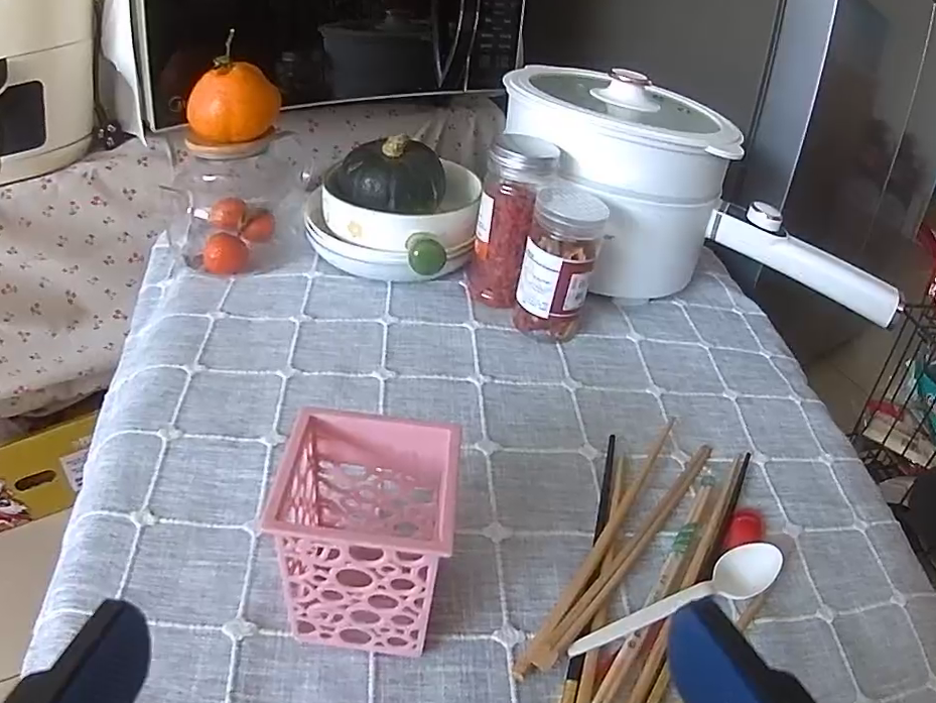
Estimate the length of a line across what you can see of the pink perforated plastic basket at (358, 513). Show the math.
True span ~ 11.8 cm
Edges: (343, 647), (370, 415)
Apparent span = sqrt((370 - 343)**2 + (647 - 415)**2) = 234 px
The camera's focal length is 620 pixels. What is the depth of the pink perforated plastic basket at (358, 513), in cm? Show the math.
Depth = focal length * true span / apparent span = 620 * 11.8 / 234 = 31.3 cm
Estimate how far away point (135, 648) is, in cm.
9.8
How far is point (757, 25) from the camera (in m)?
0.525
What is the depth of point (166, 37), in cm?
47.2
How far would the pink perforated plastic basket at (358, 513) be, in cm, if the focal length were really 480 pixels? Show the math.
Depth = focal length * true span / apparent span = 480 * 11.8 / 234 = 24.2 cm
